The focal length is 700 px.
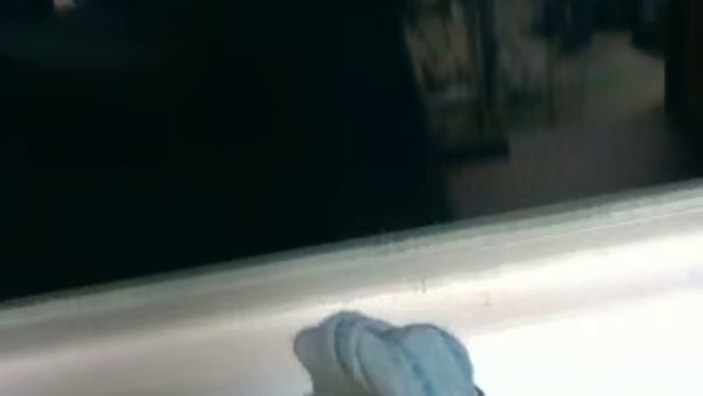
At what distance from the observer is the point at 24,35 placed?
1.031 ft

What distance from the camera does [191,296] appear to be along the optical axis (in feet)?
1.221

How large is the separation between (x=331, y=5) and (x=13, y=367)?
242mm

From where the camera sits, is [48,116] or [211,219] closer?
[48,116]

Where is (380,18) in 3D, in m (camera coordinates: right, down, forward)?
(0.013, -0.080, 0.305)

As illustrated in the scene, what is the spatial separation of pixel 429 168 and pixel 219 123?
0.103m

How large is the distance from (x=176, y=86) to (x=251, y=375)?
0.151 meters

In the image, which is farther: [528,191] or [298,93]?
[528,191]

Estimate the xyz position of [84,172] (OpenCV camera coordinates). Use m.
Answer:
(-0.127, -0.013, 0.350)

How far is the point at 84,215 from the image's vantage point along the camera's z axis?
364mm

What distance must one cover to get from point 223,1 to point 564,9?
150 mm

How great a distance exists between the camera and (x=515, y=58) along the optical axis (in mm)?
314

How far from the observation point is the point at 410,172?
1.137 ft

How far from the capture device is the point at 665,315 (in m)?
0.349

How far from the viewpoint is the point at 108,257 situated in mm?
376

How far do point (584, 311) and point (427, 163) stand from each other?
0.111 meters

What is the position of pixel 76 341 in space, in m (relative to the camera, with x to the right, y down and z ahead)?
(-0.137, 0.072, 0.371)

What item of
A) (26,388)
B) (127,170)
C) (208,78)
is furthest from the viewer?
(26,388)

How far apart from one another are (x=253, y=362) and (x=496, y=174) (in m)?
0.156

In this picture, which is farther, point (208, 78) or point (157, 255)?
point (157, 255)

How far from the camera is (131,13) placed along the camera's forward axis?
307 mm

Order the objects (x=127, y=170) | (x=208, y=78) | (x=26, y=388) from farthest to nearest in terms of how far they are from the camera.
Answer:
(x=26, y=388) > (x=127, y=170) > (x=208, y=78)

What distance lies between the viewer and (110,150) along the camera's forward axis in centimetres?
34.4
